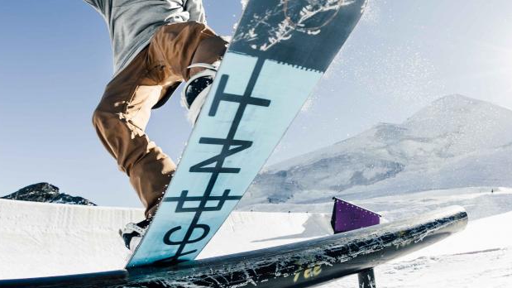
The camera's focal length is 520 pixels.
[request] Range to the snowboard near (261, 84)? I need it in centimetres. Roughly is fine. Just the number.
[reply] 174
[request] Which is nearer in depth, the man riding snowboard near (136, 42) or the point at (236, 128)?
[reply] point at (236, 128)
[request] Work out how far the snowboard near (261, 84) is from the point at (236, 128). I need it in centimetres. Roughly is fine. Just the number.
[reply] 18
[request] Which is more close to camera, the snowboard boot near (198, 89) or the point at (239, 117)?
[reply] point at (239, 117)
